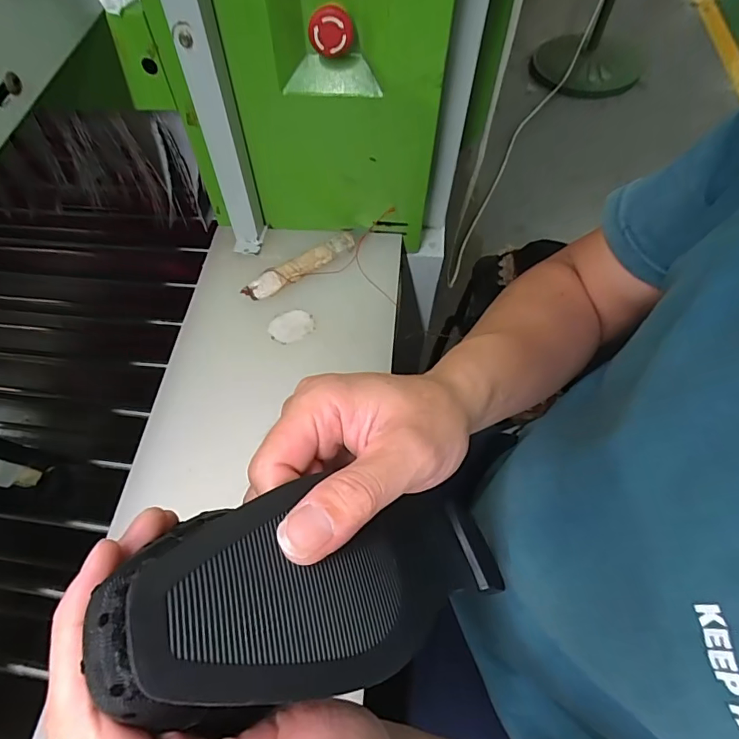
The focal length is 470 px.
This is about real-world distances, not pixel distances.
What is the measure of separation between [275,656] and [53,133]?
1.985ft

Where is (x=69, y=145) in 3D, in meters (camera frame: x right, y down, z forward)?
(-0.352, -0.263, 0.514)

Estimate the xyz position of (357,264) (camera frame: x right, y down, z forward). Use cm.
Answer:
(-1.8, -12.2, 54.4)

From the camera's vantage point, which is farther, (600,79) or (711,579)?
(600,79)

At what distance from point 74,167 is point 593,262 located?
580 millimetres

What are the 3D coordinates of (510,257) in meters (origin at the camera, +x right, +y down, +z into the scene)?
(0.238, -0.195, 0.849)

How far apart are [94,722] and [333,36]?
1.559 ft

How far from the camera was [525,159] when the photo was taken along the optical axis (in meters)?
1.761

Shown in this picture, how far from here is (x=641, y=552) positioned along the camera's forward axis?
24.6 cm

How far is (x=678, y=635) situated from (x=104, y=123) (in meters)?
0.643

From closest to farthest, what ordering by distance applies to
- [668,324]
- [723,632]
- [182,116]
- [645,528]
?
[723,632]
[645,528]
[668,324]
[182,116]

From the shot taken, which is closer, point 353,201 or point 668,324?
point 668,324

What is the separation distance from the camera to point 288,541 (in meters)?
0.170

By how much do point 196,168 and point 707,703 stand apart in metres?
0.595

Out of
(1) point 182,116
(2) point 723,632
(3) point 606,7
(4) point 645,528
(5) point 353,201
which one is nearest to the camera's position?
(2) point 723,632

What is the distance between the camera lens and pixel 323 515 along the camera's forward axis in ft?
0.586

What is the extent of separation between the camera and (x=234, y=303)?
0.532 meters

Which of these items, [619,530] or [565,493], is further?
[565,493]

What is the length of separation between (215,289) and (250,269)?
0.049m

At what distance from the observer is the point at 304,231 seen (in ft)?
1.928

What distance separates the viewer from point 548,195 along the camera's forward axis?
1670 mm

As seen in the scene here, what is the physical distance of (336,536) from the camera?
0.587 ft

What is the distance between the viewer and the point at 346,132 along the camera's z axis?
0.471m
